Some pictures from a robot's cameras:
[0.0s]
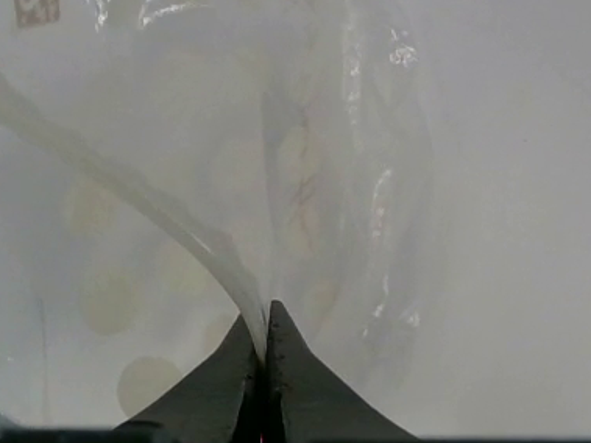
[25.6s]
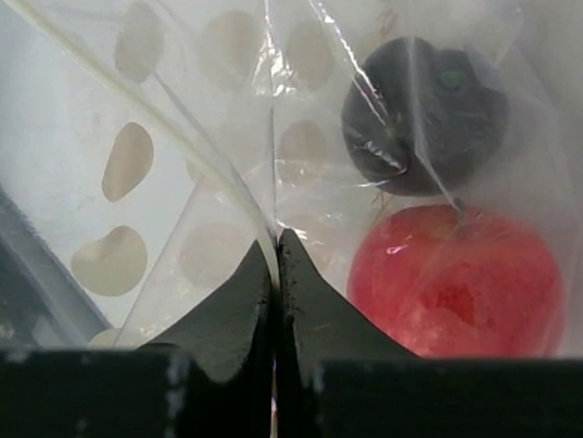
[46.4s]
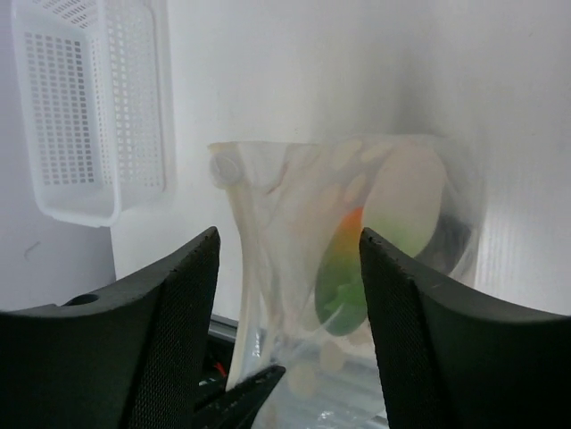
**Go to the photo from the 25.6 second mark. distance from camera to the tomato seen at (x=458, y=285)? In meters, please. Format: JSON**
{"result_m": 0.340}

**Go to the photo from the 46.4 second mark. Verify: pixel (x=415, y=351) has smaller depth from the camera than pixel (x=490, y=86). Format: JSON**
{"result": true}

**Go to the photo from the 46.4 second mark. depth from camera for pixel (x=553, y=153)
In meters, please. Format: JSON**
{"result_m": 0.284}

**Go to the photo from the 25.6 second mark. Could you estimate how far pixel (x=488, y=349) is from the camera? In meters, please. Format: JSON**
{"result_m": 0.332}

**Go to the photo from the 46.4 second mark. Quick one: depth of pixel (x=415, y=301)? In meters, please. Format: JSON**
{"result_m": 0.091}

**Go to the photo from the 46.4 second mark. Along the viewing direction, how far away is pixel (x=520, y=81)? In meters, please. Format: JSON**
{"result_m": 0.290}

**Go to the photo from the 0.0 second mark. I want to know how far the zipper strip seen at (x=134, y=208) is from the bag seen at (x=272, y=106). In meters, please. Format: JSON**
{"result_m": 0.111}

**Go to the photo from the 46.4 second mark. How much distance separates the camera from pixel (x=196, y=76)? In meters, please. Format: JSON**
{"result_m": 0.497}

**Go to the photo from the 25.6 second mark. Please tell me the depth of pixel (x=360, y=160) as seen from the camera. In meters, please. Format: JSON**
{"result_m": 0.389}

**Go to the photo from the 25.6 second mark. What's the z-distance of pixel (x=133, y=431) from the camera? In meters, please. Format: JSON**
{"result_m": 0.050}

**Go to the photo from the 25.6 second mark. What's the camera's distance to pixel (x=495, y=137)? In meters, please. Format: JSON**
{"result_m": 0.367}

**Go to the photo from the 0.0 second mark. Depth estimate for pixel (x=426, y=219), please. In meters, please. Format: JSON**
{"result_m": 0.411}

